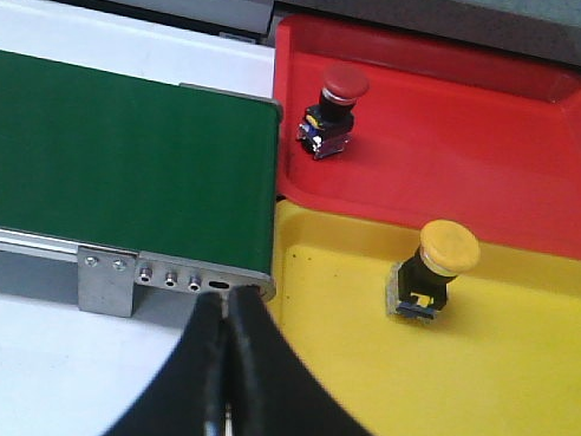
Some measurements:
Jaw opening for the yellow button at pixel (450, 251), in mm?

36 mm

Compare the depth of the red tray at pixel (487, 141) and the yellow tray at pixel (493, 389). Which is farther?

The red tray

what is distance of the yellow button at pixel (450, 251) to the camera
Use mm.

355 mm

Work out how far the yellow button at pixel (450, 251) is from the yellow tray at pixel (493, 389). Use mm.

104 mm

